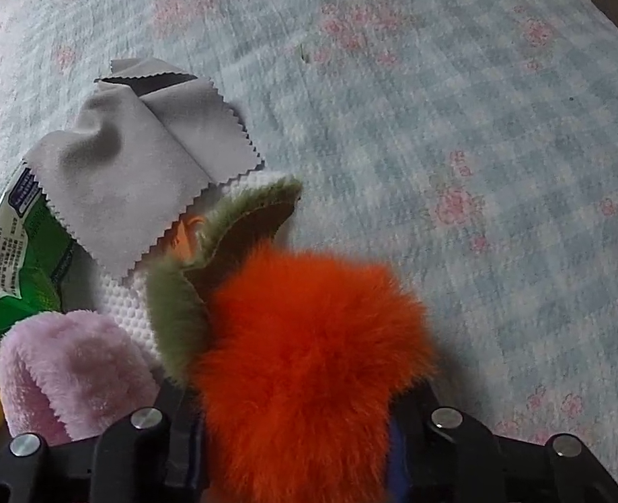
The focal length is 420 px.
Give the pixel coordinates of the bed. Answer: (493, 112)
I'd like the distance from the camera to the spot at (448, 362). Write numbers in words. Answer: thirteen centimetres
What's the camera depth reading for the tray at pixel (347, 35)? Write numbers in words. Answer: no tray in this image
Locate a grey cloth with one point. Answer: (136, 172)
